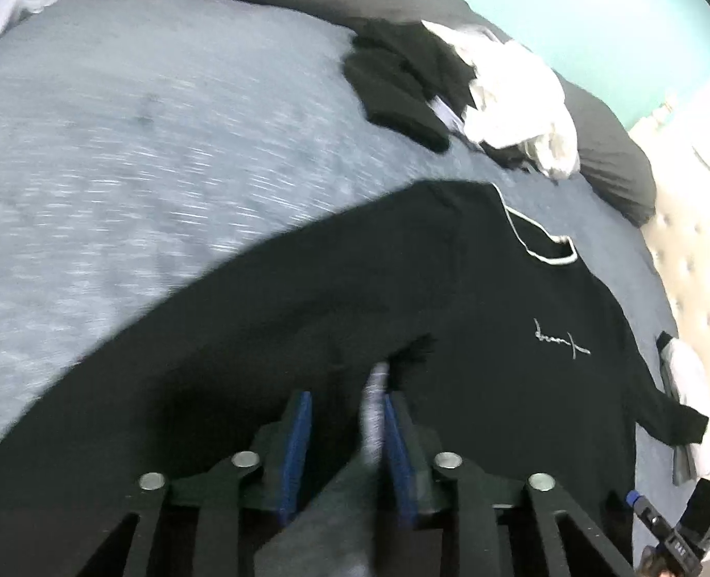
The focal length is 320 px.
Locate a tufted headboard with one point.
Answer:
[706,272]

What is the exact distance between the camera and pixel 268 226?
0.603 feet

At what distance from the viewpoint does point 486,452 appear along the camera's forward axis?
17.6cm

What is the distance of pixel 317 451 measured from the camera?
0.448 feet

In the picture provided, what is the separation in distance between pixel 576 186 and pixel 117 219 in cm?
86.2

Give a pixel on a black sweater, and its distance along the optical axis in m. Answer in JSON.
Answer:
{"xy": [473, 298], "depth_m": 0.221}

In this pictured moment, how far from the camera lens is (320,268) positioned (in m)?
0.17

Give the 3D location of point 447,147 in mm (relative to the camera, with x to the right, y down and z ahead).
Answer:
(105, -161, 329)

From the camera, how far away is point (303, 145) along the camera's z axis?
0.23 meters

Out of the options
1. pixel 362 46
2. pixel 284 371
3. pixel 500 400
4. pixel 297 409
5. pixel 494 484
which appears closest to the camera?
pixel 494 484

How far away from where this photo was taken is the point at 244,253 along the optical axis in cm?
16.3

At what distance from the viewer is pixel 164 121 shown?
18.4cm

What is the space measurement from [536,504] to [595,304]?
1.328 feet

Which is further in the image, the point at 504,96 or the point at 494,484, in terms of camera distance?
the point at 504,96

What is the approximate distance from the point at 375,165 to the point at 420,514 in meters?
0.26

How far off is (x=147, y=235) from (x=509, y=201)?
39.4cm

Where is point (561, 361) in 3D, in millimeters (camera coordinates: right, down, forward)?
(202, 66, 257)

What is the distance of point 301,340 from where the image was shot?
0.15 metres

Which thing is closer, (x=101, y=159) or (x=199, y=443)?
(x=199, y=443)
